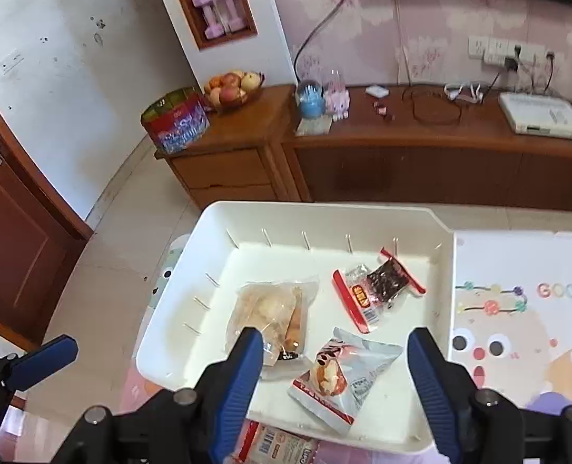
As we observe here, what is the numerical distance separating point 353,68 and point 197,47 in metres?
0.682

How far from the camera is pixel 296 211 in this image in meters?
0.391

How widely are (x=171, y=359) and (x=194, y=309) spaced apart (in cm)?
7.3

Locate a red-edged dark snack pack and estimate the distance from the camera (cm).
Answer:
(375,284), 36.0 cm

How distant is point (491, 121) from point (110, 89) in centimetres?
234.6

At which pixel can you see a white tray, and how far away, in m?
[176,309], 0.373 m

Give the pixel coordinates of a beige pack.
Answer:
(280, 454)

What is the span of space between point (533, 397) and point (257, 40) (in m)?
1.369

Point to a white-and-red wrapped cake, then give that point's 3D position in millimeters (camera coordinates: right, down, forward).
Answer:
(343, 375), at (48, 127, 262)

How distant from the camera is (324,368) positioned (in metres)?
0.268

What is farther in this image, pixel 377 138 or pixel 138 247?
pixel 138 247

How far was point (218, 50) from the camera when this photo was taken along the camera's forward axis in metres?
1.199

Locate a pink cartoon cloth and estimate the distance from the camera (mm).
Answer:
(518, 345), 271 mm

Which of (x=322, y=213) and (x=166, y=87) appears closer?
(x=322, y=213)

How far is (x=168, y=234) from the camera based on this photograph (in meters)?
1.615

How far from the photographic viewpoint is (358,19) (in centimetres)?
104.7

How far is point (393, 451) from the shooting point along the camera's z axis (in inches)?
7.60

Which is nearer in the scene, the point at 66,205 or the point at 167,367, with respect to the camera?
the point at 167,367

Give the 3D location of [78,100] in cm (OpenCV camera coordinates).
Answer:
(-142.0, -87.9, 170.2)

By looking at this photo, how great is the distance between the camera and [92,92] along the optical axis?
1.801m

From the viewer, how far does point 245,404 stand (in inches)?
3.60

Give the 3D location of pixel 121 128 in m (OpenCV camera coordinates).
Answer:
(-1.253, -0.774, 2.109)
